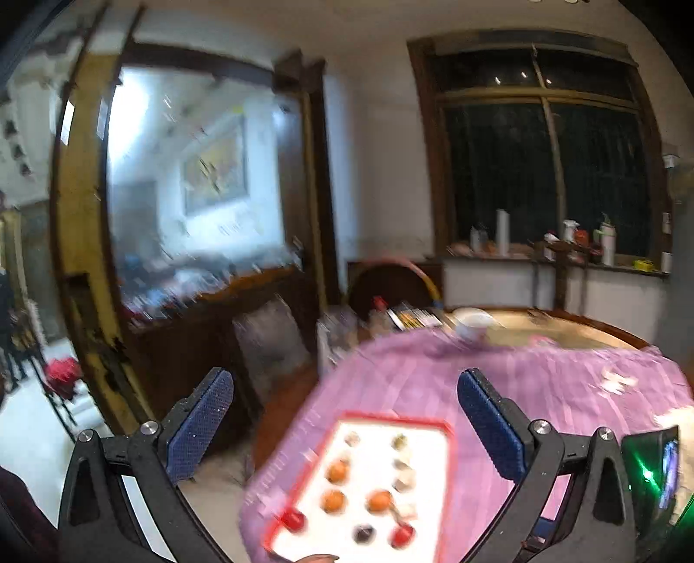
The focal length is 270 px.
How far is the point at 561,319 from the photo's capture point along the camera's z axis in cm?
80.2

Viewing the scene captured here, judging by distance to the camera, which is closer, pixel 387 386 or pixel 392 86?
pixel 387 386

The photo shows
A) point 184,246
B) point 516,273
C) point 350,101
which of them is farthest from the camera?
point 350,101

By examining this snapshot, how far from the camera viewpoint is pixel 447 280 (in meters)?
1.760

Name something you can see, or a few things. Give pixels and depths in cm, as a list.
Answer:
- chair [269, 341]: 81.2 cm
- tray [390, 419]: 43.0 cm

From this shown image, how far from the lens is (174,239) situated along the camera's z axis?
4.312 feet

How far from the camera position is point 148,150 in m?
1.165

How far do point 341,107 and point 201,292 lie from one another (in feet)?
6.361

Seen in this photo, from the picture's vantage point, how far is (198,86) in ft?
4.185

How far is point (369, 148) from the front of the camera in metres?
1.810

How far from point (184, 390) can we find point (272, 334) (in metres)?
0.628

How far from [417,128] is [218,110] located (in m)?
1.437

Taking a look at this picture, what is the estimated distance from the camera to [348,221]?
6.800 feet

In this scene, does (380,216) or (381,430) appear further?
(380,216)

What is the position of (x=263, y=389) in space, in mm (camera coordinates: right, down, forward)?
(-270, 322, 803)

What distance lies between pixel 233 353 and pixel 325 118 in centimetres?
178.5

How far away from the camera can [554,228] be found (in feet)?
4.359

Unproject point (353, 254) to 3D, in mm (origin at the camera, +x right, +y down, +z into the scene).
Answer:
(67, -300, 2140)
